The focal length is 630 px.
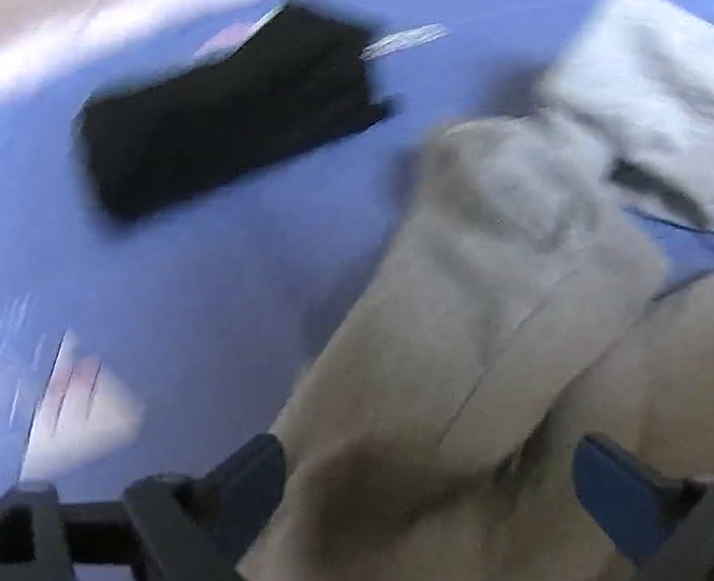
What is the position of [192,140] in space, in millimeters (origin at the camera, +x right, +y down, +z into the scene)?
(-114, -101, 413)

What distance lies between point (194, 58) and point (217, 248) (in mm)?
348

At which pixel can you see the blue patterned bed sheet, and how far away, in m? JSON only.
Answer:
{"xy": [0, 241], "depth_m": 0.454}

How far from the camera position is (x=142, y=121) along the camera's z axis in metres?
0.418

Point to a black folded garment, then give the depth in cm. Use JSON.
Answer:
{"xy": [228, 115], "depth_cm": 41.8}

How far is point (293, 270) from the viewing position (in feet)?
1.144

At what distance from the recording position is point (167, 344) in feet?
1.079

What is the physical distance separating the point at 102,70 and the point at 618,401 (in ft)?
2.260

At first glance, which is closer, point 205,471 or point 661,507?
point 661,507

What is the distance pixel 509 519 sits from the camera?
0.634 ft

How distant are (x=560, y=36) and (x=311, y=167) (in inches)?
10.32

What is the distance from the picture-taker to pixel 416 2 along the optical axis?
0.618 metres

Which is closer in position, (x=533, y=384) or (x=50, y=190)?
(x=533, y=384)

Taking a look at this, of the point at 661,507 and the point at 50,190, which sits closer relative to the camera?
the point at 661,507

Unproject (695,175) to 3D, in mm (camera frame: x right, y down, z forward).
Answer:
(165, -58, 276)

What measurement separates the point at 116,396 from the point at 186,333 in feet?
0.169

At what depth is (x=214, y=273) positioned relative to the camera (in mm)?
362

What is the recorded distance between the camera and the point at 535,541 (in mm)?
186

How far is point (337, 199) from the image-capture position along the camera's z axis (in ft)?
1.275
